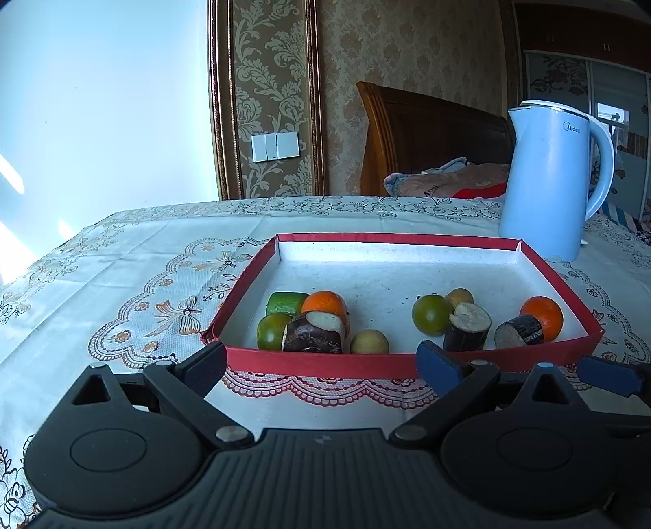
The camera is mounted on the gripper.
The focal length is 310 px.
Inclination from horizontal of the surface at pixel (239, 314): 59 degrees
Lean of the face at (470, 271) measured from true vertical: 88 degrees
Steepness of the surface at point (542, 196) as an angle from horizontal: 81 degrees
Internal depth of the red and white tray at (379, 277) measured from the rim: 31 mm
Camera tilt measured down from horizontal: 27 degrees
